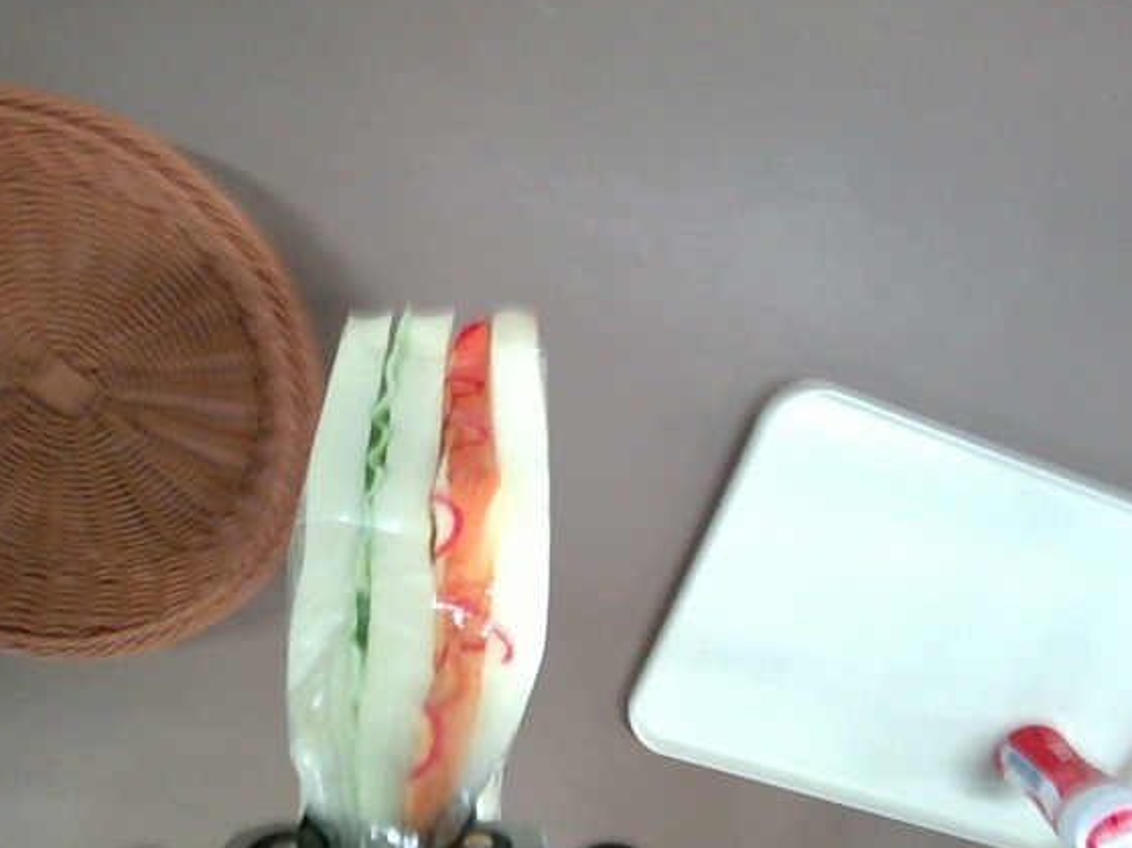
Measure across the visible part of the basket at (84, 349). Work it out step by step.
Real span ~ 28.8 cm
Opposite edges: (85, 106), (85, 656)
Span in the image = 656 - 106 = 550 px
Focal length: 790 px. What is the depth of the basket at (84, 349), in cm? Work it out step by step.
Depth = focal length * real span / span in the image = 790 * 28.8 / 550 = 41.4 cm
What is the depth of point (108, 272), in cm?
41.8
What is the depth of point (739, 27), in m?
0.422
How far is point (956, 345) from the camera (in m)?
0.477
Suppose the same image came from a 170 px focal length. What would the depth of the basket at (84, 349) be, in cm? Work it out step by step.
Depth = focal length * real span / span in the image = 170 * 28.8 / 550 = 8.9 cm
